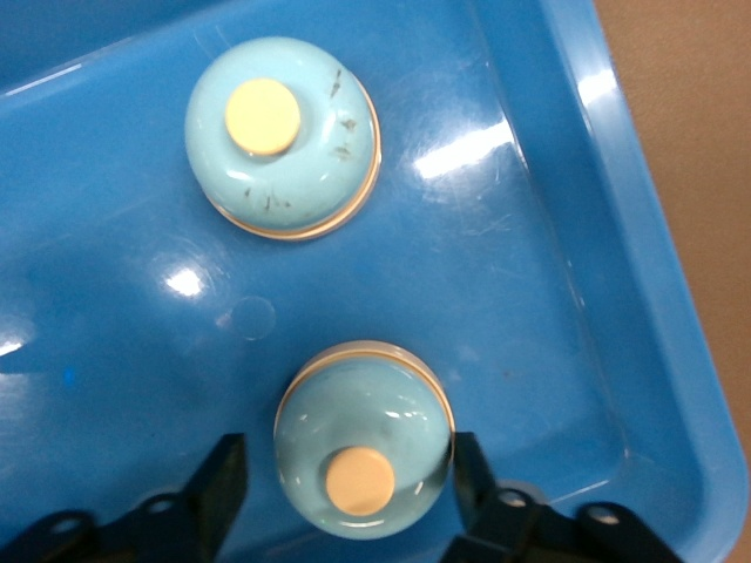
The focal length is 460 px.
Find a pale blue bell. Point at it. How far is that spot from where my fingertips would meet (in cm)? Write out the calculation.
Where the fingertips would meet: at (348, 448), depth ≈ 16.4 cm
Pale blue bell: at (365, 440), depth ≈ 13.1 cm
Ahead = object depth − fingertip depth = 13.1 − 16.4 = -3.3 cm
Right of the fingertips ≈ 0.7 cm
Down from the fingertips ≈ -1.4 cm
Total distance = √(ahead² + right² + down²) = √((-3.3)² + 0.7² + (-1.4)²) = 3.7 cm
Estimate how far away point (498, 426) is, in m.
0.173
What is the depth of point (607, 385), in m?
0.169
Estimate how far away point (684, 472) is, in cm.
14.8
